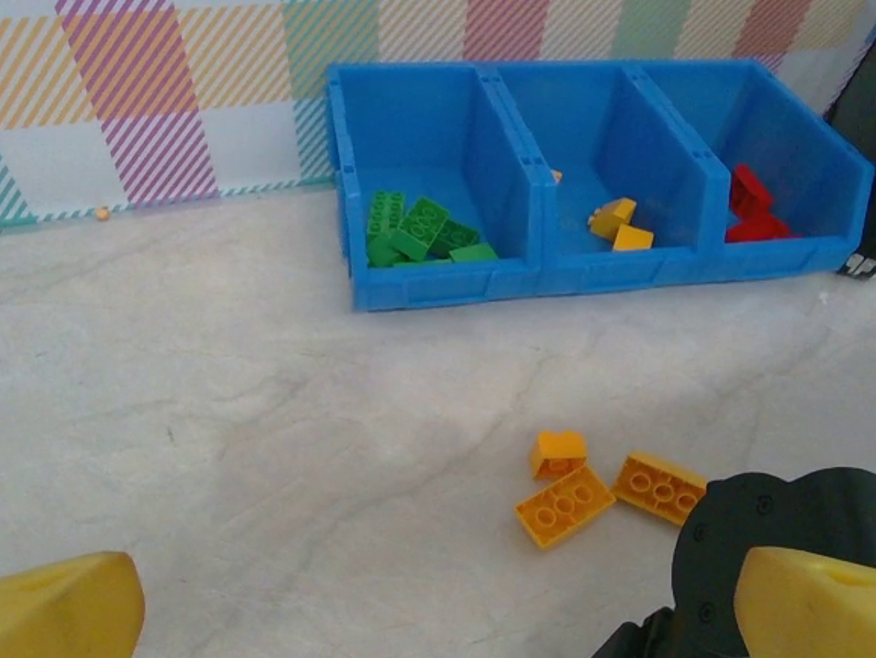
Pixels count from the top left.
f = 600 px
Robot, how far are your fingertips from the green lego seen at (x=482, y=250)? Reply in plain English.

Straight-line range from the fingertips to the green lego seen at (x=482, y=250): 44.7 cm.

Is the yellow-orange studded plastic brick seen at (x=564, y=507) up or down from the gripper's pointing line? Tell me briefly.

It's down in the gripper's frame.

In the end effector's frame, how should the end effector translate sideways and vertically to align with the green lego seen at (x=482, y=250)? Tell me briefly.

The gripper should go 4.4 cm right and 7.1 cm down.

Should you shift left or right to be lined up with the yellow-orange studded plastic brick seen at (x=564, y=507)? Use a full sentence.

Compared with the jaws, the yellow-orange studded plastic brick seen at (x=564, y=507) is off to the right.

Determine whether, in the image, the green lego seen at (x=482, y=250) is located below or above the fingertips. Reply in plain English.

The green lego seen at (x=482, y=250) appears above the fingertips in the image.

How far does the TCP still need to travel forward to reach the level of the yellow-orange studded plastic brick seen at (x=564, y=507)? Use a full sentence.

The axial distance from the jaws to the yellow-orange studded plastic brick seen at (x=564, y=507) is 24.4 cm.

